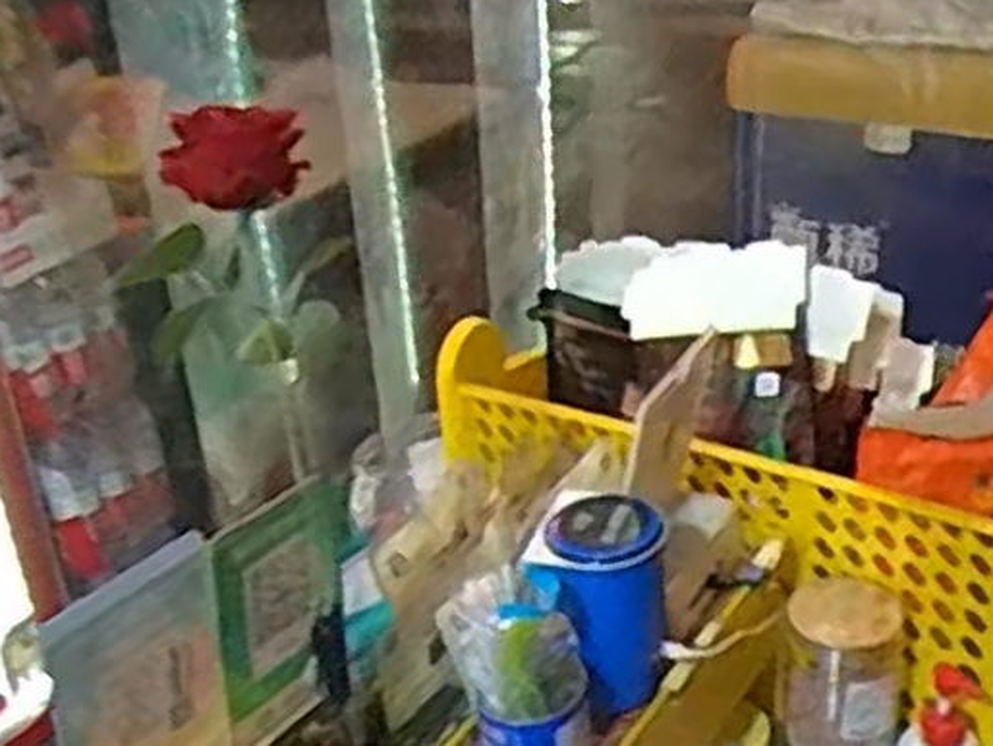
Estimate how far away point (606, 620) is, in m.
0.80
